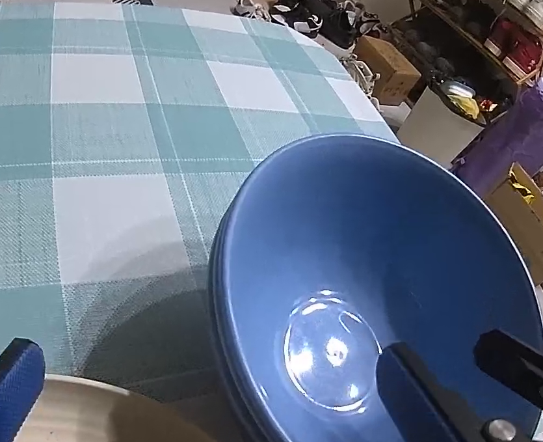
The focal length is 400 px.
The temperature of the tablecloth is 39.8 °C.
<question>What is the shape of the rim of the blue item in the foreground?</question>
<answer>Round</answer>
<question>Say which is nearer to the lens: the point at (268, 82) or the point at (173, 3). Answer in a sentence.</question>
<answer>I'd say the point at (268, 82).</answer>
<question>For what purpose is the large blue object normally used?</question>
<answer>Holding or serving food</answer>
<question>How much greater is the camera distance to the point at (261, 69) than to the point at (288, 313)? Roughly is fine. Tell me briefly.</question>
<answer>Approximately 25 cm.</answer>
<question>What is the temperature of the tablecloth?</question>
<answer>The temperature of the tablecloth is 39.8 °C.</answer>
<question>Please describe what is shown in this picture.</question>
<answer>The picture shows a glossy blue bowl on a table covered with a teal and white checked cloth, with part of a beige object in the lower left and cardboard boxes and other cluttered items in the background.</answer>
<question>depth of the blue bowls near (350, 274)
Roughly is fine. Answer in a sentence.</question>
<answer>The blue bowls near (350, 274) sit about 23 cm away.</answer>
